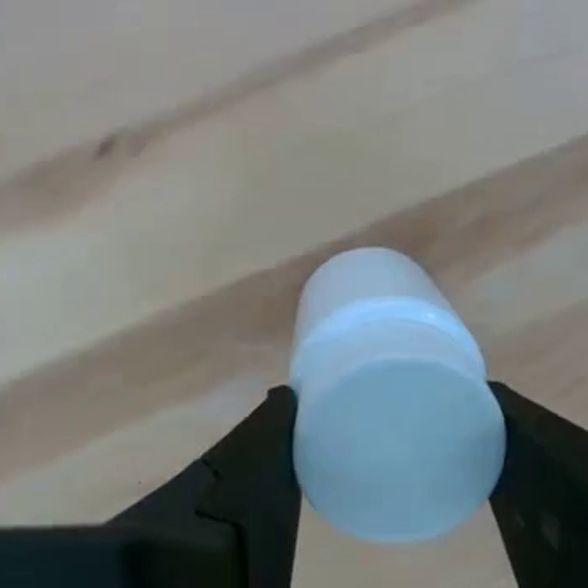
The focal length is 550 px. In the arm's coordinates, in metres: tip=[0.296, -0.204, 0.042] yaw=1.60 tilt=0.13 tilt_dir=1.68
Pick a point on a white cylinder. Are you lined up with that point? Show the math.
White cylinder: at (399, 451)
Going straight down, the gripper lands at: (384, 402)
Gap right in the picture ≈ -0.003 m
Gap up in the picture ≈ 0.004 m
Picture right, in the arm's axes = (cos(yaw), sin(yaw)) = (cos(1.60), sin(1.60)) = (-0.029, 1.000)
Picture up, in the arm's axes = (-sin(yaw), cos(yaw)) = (-1.000, -0.029)
Move = gap right × picture right + gap up × picture up = -0.003 × (-0.029, 1.000) + 0.004 × (-1.000, -0.029) = (-0.004, -0.003) m
Goal = tip + move = (0.296, -0.204) + (-0.004, -0.003) = (0.292, -0.207) m
Length of the move = √((-0.004)² + (-0.003)²) = 0.005 m
Lined up (within 0.02 m)? 0.005 < 0.02, so yes
